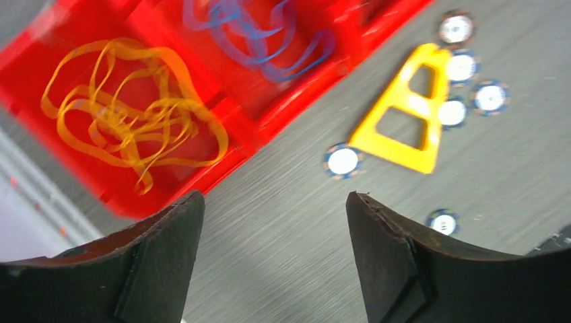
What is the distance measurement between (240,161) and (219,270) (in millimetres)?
137

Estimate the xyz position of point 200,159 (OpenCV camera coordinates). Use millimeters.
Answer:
(-89, -3, 304)

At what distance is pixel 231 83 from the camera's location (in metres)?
0.295

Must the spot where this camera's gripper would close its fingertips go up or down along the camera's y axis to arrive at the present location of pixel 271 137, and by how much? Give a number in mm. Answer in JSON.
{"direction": "up", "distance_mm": 42}

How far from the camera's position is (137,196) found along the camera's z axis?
256 mm

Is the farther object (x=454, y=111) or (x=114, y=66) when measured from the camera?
(x=454, y=111)

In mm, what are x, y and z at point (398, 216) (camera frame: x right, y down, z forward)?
(42, 20, 108)

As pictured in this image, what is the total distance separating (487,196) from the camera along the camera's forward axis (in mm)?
346

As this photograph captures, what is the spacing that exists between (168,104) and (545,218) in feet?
1.518

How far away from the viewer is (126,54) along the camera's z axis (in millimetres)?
279

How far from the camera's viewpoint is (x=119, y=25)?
0.248 metres

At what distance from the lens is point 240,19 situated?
285 millimetres

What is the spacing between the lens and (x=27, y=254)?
30.8 cm

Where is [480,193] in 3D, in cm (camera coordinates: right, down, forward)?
(23.3, 3.7, 34.4)

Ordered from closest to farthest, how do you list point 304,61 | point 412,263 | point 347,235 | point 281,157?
point 412,263 < point 304,61 < point 281,157 < point 347,235

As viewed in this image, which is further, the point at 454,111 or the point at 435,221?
the point at 435,221

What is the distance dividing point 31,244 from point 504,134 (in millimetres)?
541

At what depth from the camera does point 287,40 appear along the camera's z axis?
0.294 m

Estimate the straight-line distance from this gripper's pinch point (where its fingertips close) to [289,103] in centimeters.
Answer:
13.4

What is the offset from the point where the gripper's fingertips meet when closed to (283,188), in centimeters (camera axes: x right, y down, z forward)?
(0.1, 1.1, 17.2)

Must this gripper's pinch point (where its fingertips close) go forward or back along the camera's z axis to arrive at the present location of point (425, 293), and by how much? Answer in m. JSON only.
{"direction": "back", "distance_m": 0.076}

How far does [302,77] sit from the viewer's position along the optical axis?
28.0 centimetres

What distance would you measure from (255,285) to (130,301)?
11.16 inches

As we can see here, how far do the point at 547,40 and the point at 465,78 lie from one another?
102mm

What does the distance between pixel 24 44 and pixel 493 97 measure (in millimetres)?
438

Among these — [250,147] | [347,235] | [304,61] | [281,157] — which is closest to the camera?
[250,147]
